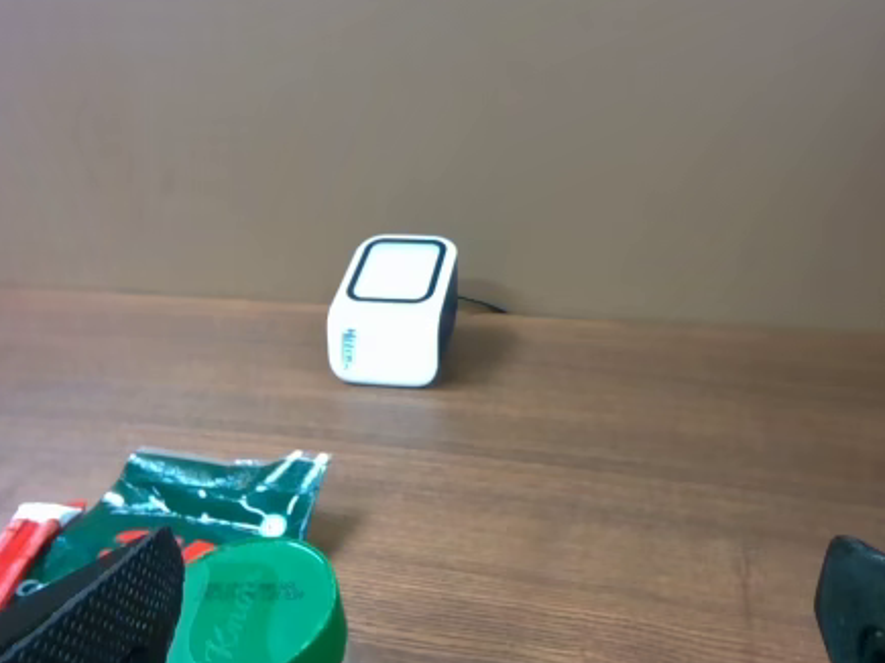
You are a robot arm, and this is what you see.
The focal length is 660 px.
Query: is the robot hand on the right or left of the green lid near x=259, y=639 in this shot?
Result: Right
Query: For the packet near x=247, y=499 to reach the green lid near x=259, y=639, which depth direction relative to the camera is needed: farther or closer?
Result: Closer
Query: To be centred horizontally in the shot, must the packet near x=247, y=499 move to the right or to the left?
Result: Right
Query: As seen in this image, should the gripper go down or up to line up with the green lid near x=259, y=639?
Result: Down
